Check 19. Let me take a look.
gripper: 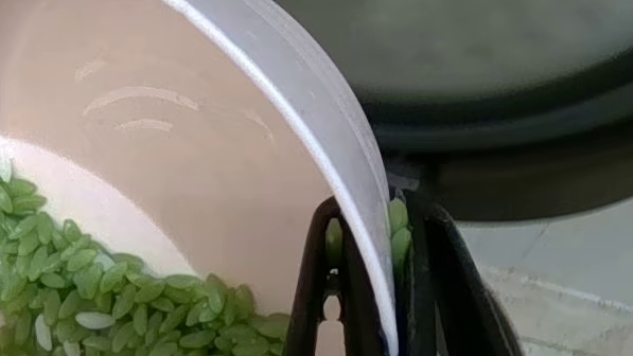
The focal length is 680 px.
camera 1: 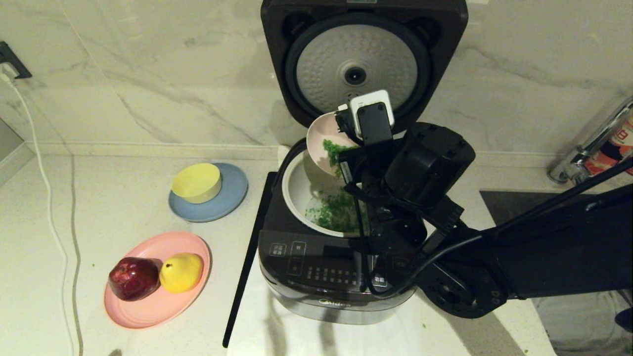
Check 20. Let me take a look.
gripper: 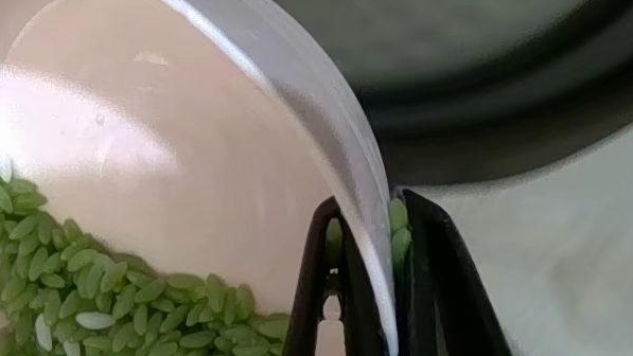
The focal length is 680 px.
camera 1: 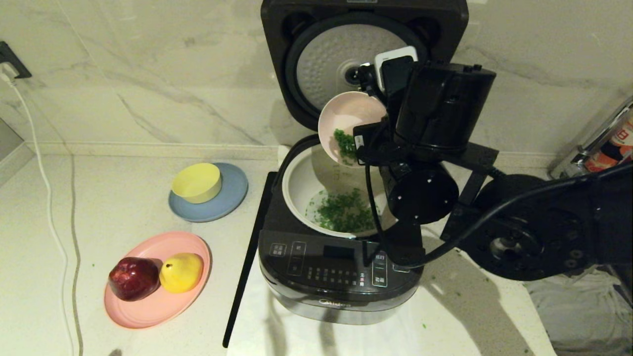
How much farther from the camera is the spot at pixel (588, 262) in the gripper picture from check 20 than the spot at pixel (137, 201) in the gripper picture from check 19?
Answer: 28.8 centimetres
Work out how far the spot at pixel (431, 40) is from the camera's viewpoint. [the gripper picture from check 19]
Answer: 19.8 centimetres
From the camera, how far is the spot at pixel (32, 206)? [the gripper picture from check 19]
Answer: 19.7 centimetres
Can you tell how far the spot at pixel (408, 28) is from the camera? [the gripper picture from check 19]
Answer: 19.7 centimetres
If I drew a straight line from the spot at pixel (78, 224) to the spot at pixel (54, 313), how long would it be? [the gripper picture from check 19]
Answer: 2.7 centimetres
